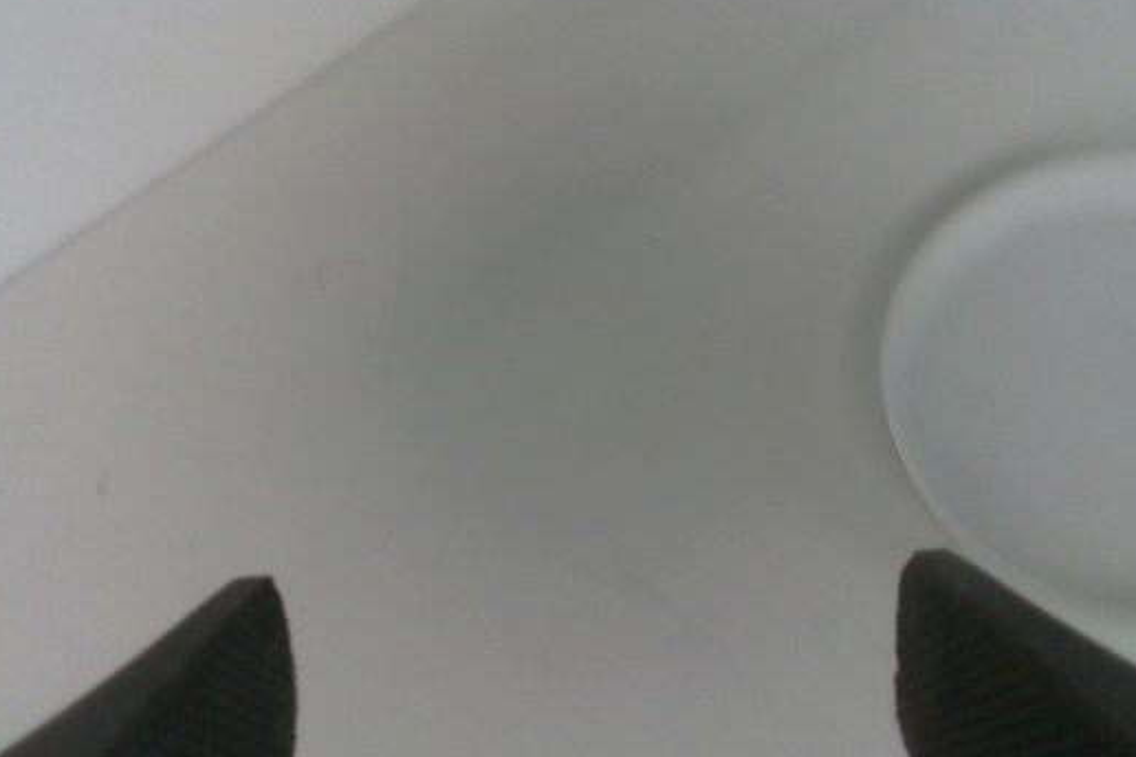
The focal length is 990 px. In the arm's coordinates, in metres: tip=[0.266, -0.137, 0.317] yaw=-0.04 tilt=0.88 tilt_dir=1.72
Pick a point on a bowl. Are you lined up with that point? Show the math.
Bowl: at (1101, 370)
Going straight down, the gripper lands: below the image
Gap right in the image ≈ 0.143 m
Gap up in the image ≈ 0.144 m
Image right, in the arm's axes = (cos(yaw), sin(yaw)) = (cos(-0.04), sin(-0.04)) = (0.999, -0.040)
Image up, in the arm's axes = (-sin(yaw), cos(yaw)) = (0.040, 0.999)
Move = gap right × image right + gap up × image up = 0.143 × (0.999, -0.040) + 0.144 × (0.040, 0.999) = (0.149, 0.138) m
Target = tip + move = (0.266, -0.137) + (0.149, 0.138) = (0.415, 0.001) m
Length of the move = √(0.149² + 0.138²) = 0.203 m
Lined up (within 0.02 m)? 0.203 ≥ 0.02, so no
